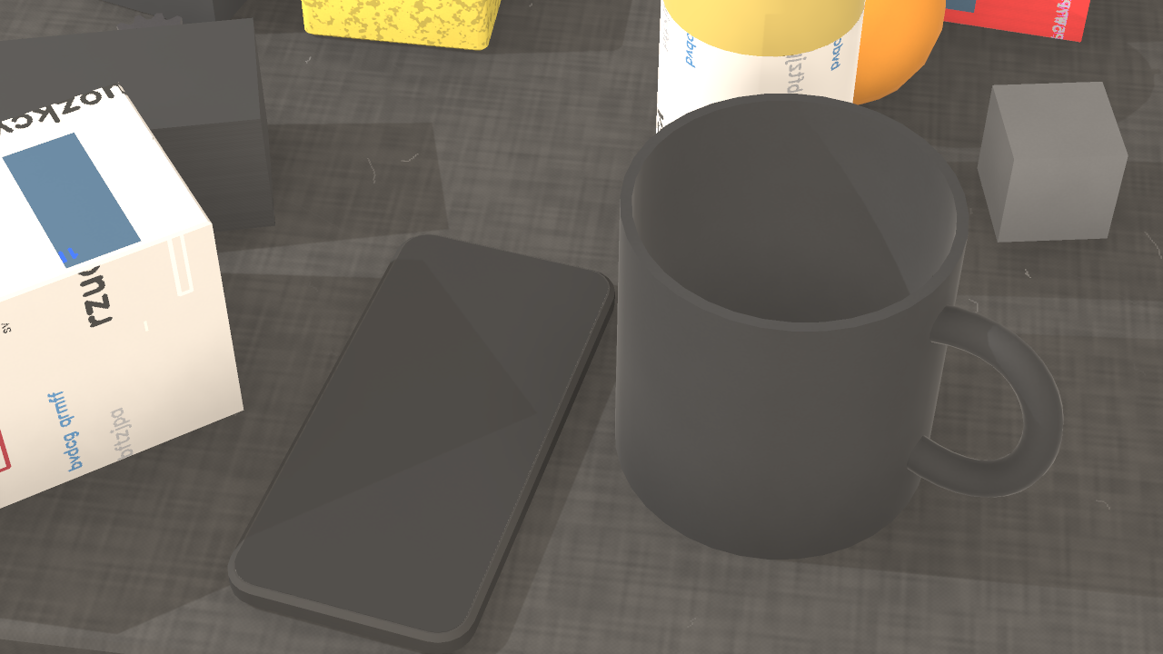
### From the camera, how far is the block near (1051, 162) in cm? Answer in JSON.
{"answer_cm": 62.8}

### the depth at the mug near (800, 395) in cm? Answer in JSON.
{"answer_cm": 51.9}

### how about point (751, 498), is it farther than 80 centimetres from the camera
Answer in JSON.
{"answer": false}

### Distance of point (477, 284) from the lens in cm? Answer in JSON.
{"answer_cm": 62.6}

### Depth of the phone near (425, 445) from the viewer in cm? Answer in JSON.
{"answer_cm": 58.3}

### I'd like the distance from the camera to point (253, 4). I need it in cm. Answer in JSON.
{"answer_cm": 73.2}

